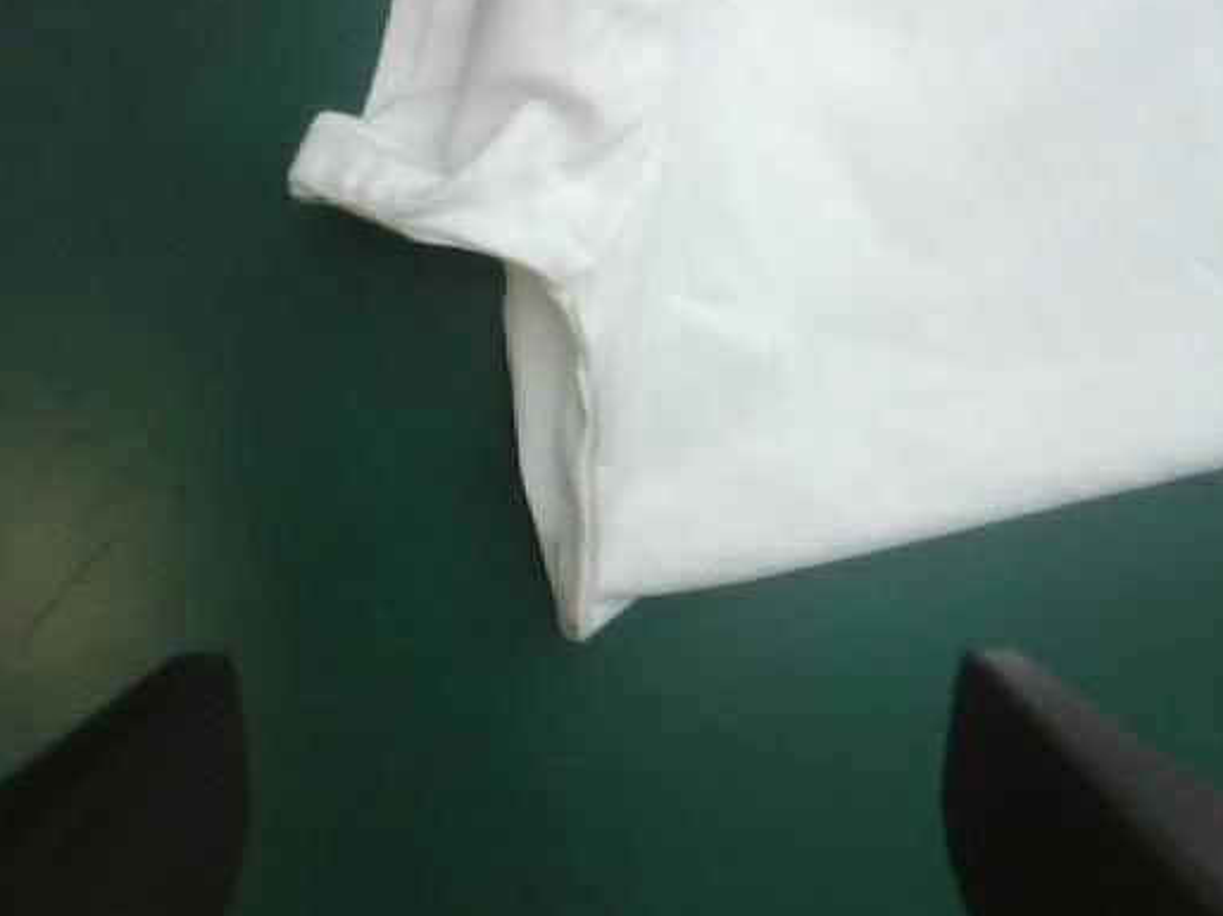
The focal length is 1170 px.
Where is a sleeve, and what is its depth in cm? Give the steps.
Position in the image: (500, 134)
Edge pixels: (388, 23), (659, 113)
Span in pixels = sqrt((659 - 388)^2 + (113 - 23)^2) = 286 px
Physical span: about 6.0 cm
Depth = focal length * physical span / span in pixels = 1170 * 6.0 / 286 = 24.5 cm
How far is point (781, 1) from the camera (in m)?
0.251
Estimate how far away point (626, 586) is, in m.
0.255
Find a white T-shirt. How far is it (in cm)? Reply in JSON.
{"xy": [902, 224], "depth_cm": 25.5}
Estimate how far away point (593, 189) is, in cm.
25.1
